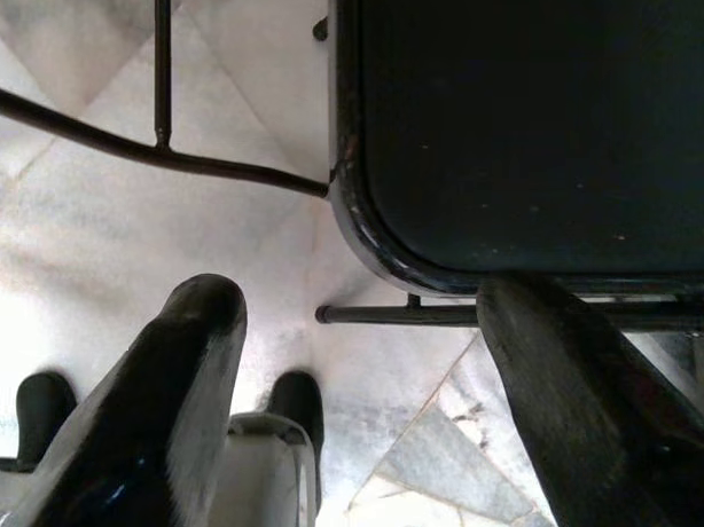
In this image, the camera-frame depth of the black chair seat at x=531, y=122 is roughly 25.4 centimetres.
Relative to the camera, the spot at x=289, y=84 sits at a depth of 65.6 centimetres.
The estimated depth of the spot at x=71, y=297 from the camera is 63.3 centimetres.
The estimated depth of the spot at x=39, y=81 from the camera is 65.5 centimetres.
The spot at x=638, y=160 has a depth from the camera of 25.8 centimetres.
